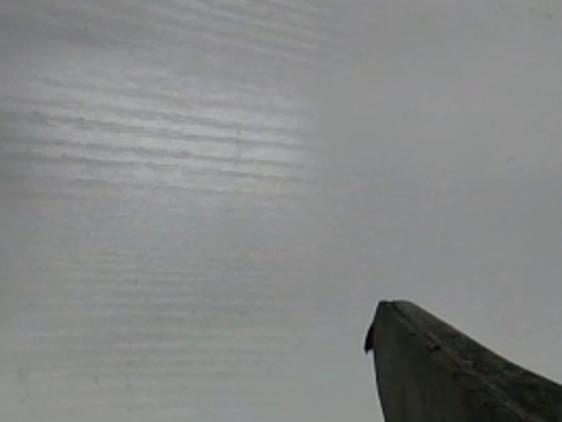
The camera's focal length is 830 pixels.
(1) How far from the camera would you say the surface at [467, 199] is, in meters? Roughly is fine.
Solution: 0.26 meters.
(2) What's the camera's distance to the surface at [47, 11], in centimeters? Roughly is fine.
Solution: 18 centimeters.
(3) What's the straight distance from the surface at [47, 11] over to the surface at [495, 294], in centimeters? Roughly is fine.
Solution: 18 centimeters.
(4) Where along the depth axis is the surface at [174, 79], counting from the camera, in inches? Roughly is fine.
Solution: 8 inches.
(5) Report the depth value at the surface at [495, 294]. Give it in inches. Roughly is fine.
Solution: 11 inches.
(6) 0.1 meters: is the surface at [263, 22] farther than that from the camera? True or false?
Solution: True.
